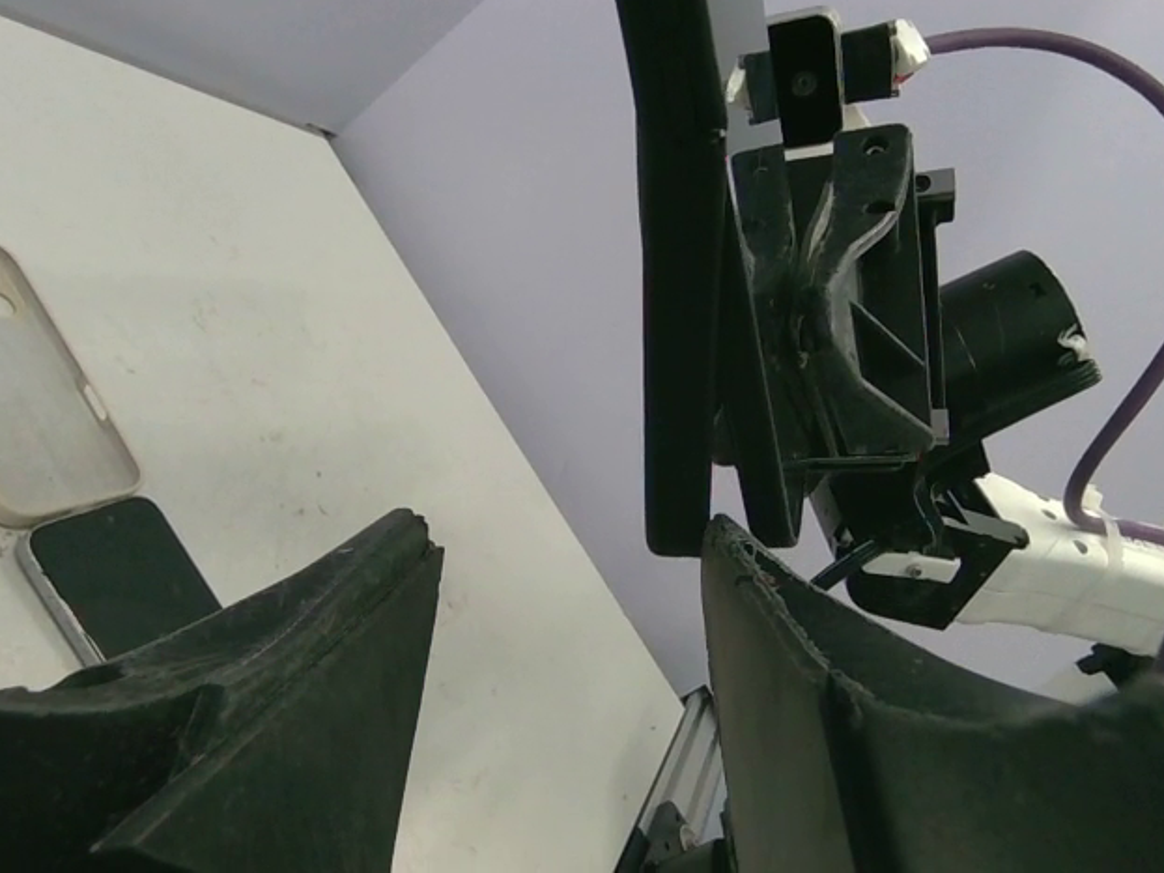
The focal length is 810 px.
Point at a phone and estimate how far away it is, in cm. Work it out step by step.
Position in the image: (107, 563)
Endpoints: (53, 615), (177, 538)
Apparent span = √((177 − 53)² + (615 − 538)²) = 146 px
Physical span ≈ 6.8 cm
Depth = focal length × physical span ÷ apparent span = 810 × 6.8 ÷ 146 = 37.7 cm
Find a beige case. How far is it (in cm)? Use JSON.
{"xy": [14, 406], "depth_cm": 37.0}
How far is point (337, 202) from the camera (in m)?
0.787
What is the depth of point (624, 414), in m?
0.849
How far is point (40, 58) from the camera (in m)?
0.533
